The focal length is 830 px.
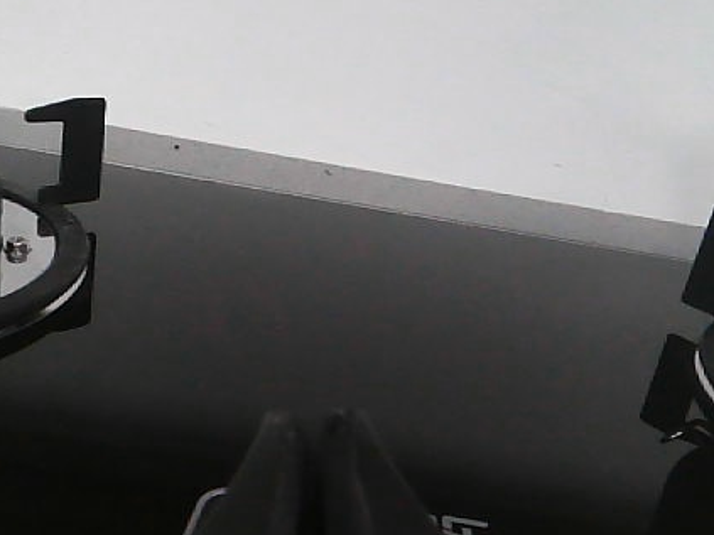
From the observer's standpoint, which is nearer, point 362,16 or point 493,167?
point 362,16

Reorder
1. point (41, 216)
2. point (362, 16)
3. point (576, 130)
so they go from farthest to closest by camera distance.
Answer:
point (576, 130), point (362, 16), point (41, 216)

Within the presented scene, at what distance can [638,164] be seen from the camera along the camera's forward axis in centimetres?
58.3

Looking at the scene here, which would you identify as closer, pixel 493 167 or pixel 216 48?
pixel 216 48

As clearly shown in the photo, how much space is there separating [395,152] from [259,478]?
498 millimetres

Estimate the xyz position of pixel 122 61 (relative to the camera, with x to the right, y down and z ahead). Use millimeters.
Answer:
(-157, -138, 547)

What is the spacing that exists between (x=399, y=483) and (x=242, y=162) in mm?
468

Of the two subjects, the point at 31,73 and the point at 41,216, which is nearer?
the point at 41,216

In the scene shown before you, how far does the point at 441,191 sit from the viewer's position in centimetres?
56.6

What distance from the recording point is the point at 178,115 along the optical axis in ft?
1.848

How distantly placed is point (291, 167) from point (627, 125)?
9.01 inches

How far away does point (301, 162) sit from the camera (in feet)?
1.863

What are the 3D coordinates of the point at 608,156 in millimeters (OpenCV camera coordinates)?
(172, -77, 580)

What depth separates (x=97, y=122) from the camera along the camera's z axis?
0.373m

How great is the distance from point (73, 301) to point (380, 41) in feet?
0.976

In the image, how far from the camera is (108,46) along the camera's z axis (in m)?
0.542

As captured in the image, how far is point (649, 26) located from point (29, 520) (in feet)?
1.575

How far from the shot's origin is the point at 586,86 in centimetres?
56.1

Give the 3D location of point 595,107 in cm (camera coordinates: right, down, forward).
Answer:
(16.0, -10.8, 56.6)

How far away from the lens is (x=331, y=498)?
9.5 centimetres

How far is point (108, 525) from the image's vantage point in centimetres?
22.3

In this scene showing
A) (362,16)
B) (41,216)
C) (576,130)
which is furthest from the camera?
(576,130)

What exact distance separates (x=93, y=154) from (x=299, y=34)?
8.19 inches
